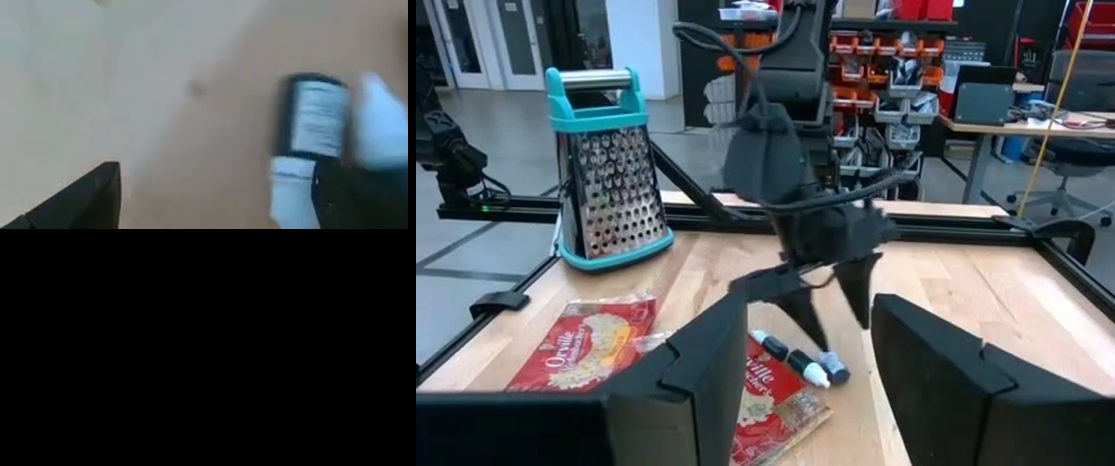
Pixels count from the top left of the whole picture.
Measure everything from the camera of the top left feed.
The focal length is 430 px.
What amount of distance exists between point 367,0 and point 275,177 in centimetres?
7.1

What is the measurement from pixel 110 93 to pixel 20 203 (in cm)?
4.8

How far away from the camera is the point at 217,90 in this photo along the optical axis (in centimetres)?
14.3

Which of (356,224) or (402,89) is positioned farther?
(402,89)

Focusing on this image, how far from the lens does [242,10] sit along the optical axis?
0.487 feet

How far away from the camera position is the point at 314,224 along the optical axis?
124 millimetres

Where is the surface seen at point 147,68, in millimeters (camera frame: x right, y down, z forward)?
(-20, -16, 146)

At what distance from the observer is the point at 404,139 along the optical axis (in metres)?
0.118

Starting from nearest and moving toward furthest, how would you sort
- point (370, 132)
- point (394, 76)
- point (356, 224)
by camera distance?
point (356, 224) < point (370, 132) < point (394, 76)

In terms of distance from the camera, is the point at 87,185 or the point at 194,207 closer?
the point at 87,185

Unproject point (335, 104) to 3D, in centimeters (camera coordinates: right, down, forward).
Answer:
(3.7, -0.3, 12.2)

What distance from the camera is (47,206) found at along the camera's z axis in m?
0.077

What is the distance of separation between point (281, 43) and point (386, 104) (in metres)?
0.040

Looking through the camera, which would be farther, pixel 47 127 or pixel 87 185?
pixel 47 127

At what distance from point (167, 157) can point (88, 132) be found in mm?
28

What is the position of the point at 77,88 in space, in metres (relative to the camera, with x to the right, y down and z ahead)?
(-0.044, -0.009, 0.146)

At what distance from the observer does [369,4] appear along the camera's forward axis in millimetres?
146

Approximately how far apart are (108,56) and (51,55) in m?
0.021

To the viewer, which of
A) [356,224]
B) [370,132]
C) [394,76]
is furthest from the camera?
[394,76]

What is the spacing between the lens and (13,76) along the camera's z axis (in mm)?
148

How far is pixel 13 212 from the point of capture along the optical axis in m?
0.138

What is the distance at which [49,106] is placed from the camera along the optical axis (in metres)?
0.145

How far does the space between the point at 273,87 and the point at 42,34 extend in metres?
0.084
